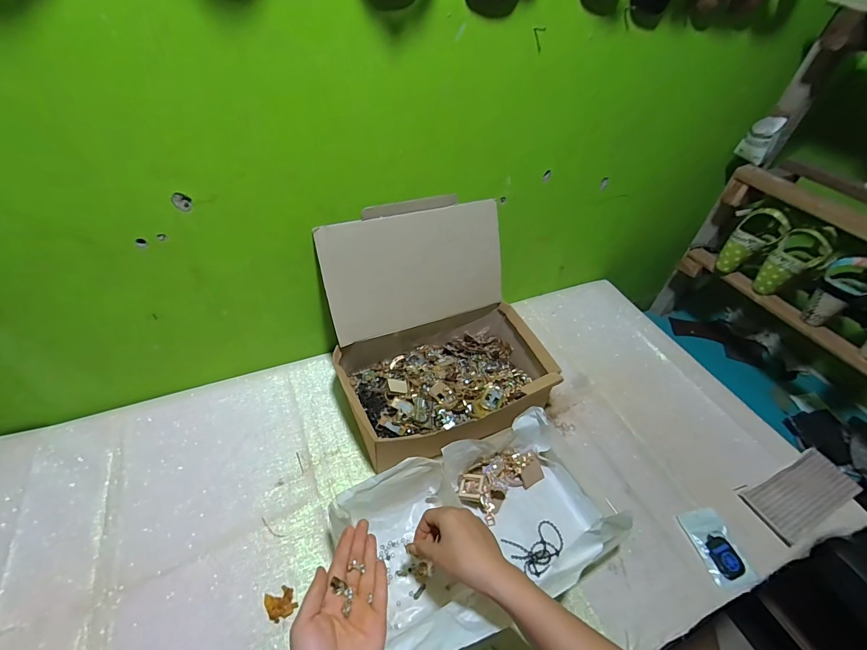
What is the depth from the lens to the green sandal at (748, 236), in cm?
81.2
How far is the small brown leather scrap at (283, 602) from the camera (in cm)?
47.7
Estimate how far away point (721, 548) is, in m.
0.554
